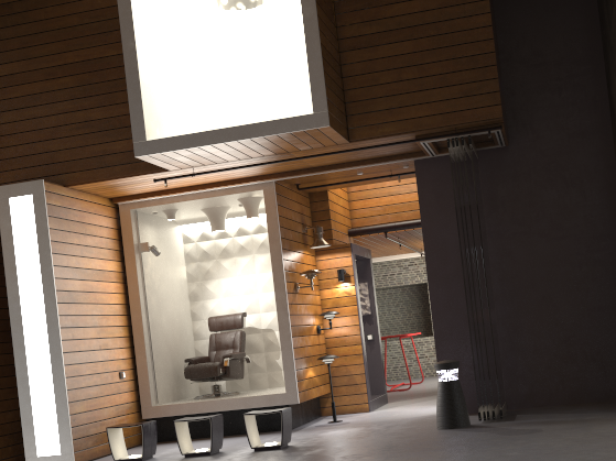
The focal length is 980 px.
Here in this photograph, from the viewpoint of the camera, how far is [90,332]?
36.4 ft

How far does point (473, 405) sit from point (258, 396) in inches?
101

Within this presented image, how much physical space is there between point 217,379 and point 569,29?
6.19m

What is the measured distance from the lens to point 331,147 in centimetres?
1048

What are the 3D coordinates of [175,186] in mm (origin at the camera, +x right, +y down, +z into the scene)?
(-1571, -515, 11799)

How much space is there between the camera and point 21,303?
1057cm

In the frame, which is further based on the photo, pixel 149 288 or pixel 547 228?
pixel 149 288

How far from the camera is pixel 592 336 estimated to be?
10878 millimetres

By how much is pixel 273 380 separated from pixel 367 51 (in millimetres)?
5030

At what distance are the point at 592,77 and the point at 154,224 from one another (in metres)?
5.76

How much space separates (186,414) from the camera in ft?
38.9

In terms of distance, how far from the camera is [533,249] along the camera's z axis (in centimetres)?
1113

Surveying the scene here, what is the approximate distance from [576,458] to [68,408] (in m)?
5.71

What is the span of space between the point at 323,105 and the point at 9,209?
3700 millimetres

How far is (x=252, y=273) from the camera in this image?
13543mm

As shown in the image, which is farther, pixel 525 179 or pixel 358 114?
pixel 525 179

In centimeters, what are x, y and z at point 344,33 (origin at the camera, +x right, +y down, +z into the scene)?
(38, -204, 1043)

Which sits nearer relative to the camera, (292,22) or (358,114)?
(358,114)

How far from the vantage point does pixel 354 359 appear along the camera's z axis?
1314 centimetres

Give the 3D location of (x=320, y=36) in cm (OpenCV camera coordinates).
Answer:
(12, -184, 958)

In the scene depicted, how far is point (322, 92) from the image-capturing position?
9.46 metres

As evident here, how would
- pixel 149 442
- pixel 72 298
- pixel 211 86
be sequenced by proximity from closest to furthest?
pixel 149 442 < pixel 72 298 < pixel 211 86

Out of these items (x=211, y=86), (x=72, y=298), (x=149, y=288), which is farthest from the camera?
(x=149, y=288)
